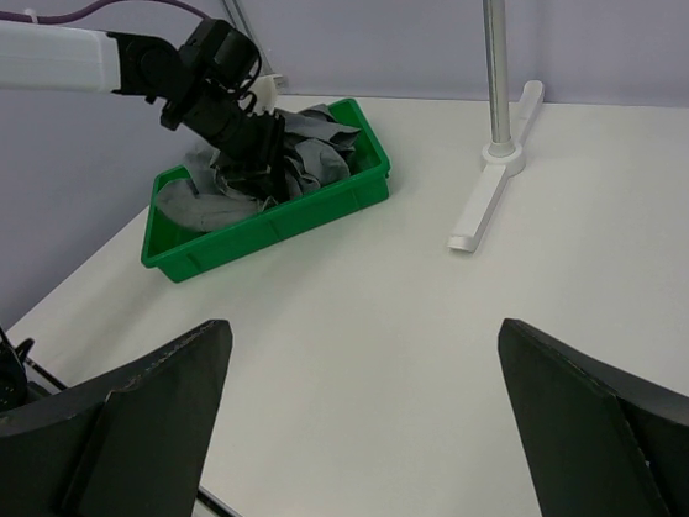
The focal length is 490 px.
Out of pixel [298, 326] and pixel [264, 459], which one is the farther away? Use a full sentence.
=> Between pixel [298, 326] and pixel [264, 459], the more distant from the lens is pixel [298, 326].
Which is closer: pixel [372, 296], pixel [669, 378]? Use a full sentence.
=> Looking at pixel [372, 296] and pixel [669, 378], what sits nearer the lens is pixel [669, 378].
How far is pixel [336, 325] from pixel [264, 459]? Use a full sentence.
=> Measured in 3D, the distance from pixel [336, 325] to pixel [264, 459] is 16.6 centimetres.
i need the depth for pixel [336, 325]
Use a full sentence.
=> The estimated depth of pixel [336, 325] from the camera is 56.8 centimetres.
In this picture, how far from the camera is pixel [609, 162]? Use a full sentence.
=> Relative to the camera, pixel [609, 162] sits at a depth of 61.0 centimetres.
Please compute the straight-line distance between pixel [609, 162] and pixel [372, 296]. Use a full sentence.
=> The vector from pixel [609, 162] to pixel [372, 296] has a length of 35.6 centimetres.
What's the depth of pixel [557, 246] in this frame? Use a full sentence.
=> In camera coordinates, pixel [557, 246] has a depth of 54.1 centimetres.
Straight-line distance, pixel [298, 326] to pixel [669, 378]? Use a full sentence.
=> The direct distance between pixel [298, 326] and pixel [669, 378] works out to 38.6 centimetres.
